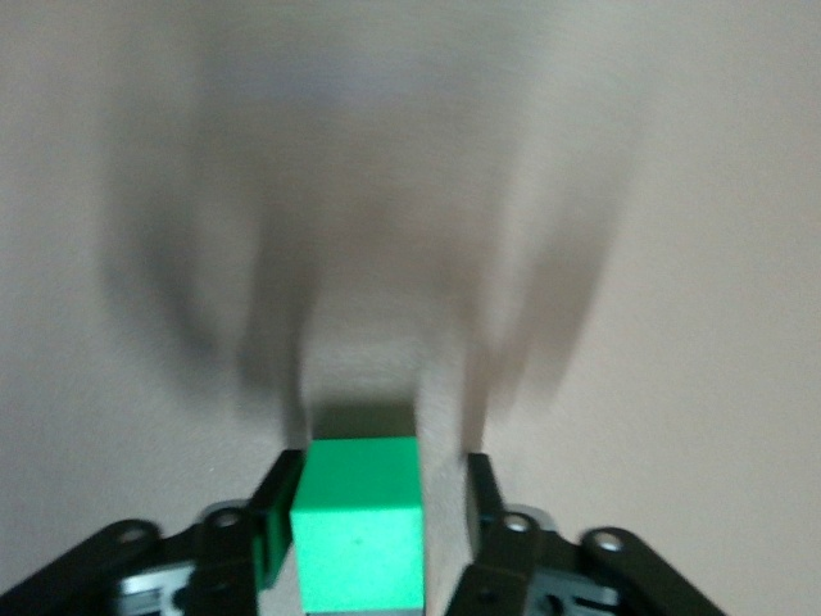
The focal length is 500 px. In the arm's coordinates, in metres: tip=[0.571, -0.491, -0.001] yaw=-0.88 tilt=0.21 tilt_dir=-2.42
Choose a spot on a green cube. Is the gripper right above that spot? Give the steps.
Green cube: pixel (357, 520)
Spot straight below the gripper: (383, 501)
Offset right in the picture ≈ -0.004 m
Offset up in the picture ≈ 0.022 m (measured in the arm's xy plane; from this camera angle, the point appears below the landing spot)
Picture right, in the arm's axes = (cos(yaw), sin(yaw)) = (cos(-0.88), sin(-0.88)) = (0.637, -0.771)
Picture up, in the arm's axes = (-sin(yaw), cos(yaw)) = (0.771, 0.637)
Move = offset right · picture right + offset up · picture up = -0.004 · (0.637, -0.771) + 0.022 · (0.771, 0.637) = (0.014, 0.017) m
Goal = tip + move = (0.571, -0.491) + (0.014, 0.017) = (0.585, -0.474) m
Distance to move = √(0.014² + 0.017²) = 0.022 m
Lined up (within 0.02 m)? 0.022 ≥ 0.02, so no
